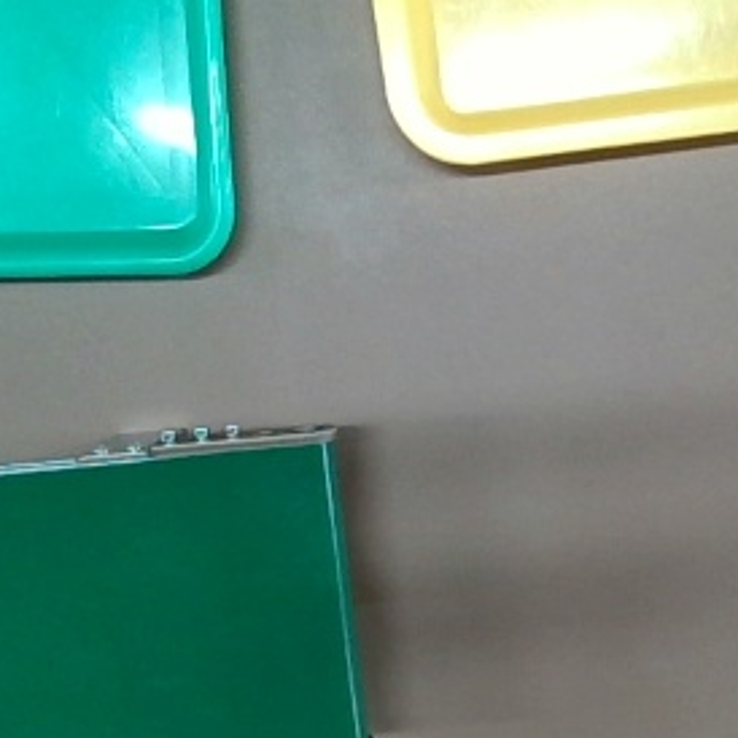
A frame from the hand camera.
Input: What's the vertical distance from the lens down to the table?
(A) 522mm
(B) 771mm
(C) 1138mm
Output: (A)
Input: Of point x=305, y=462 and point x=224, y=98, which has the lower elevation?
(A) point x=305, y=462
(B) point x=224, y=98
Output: (B)
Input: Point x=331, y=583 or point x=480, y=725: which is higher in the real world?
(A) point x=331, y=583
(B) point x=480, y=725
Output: (A)
